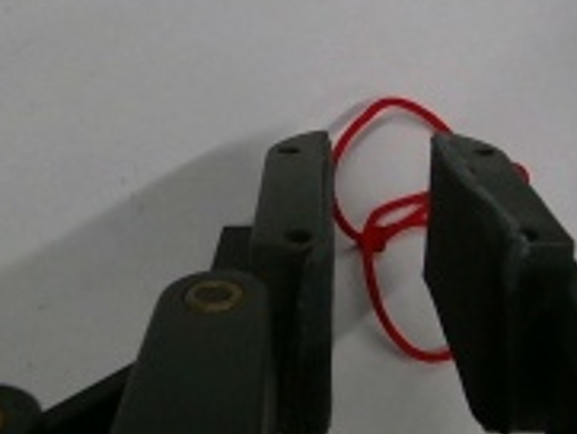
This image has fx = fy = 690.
<question>Which is the more distant of the spot at pixel 154,228 and the spot at pixel 58,432?</question>
<answer>Farther: the spot at pixel 154,228</answer>
<question>Can you see whether the spot at pixel 412,23 or the spot at pixel 122,52 is farther from the camera?</question>
<answer>It's the spot at pixel 412,23.</answer>
<question>From this vantage point, how far off is the spot at pixel 505,320?</question>
<answer>The depth is 7.1 cm.</answer>
<question>What's the straight distance from the spot at pixel 412,23 over to the spot at pixel 361,116?</question>
<answer>I'd say 2.6 cm.</answer>
<question>For this image, determine the depth of the spot at pixel 129,129.</question>
<answer>It's roughly 10.4 cm from the lens.</answer>
